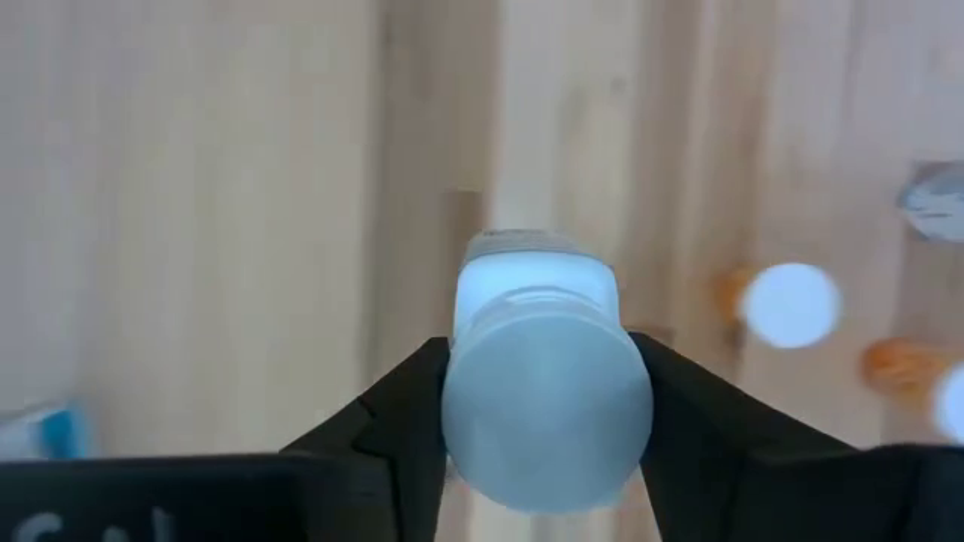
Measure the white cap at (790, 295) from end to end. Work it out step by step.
True size ≈ 4.4 cm
Edges: (790, 264), (790, 348)
Size in pixels = 348 - 264 = 84 px
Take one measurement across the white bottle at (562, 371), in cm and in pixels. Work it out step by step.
True size ≈ 3.4 cm
Edges: (448, 371), (645, 371)
Size in pixels = 645 - 448 = 197 px
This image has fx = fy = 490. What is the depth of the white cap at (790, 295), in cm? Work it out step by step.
Distance from the camera = focal length * true size / size in pixels = 490 * 4.4 / 84 = 25.7 cm
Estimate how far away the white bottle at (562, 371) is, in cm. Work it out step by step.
Distance from the camera = focal length * true size / size in pixels = 490 * 3.4 / 197 = 8.5 cm
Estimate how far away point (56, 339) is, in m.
0.405
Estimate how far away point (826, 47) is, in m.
0.302
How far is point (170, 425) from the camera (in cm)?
39.1
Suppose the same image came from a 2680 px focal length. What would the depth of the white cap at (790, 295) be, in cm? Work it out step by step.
Distance from the camera = focal length * true size / size in pixels = 2680 * 4.4 / 84 = 140.4 cm
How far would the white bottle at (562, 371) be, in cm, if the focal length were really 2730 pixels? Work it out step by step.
Distance from the camera = focal length * true size / size in pixels = 2730 * 3.4 / 197 = 47.1 cm
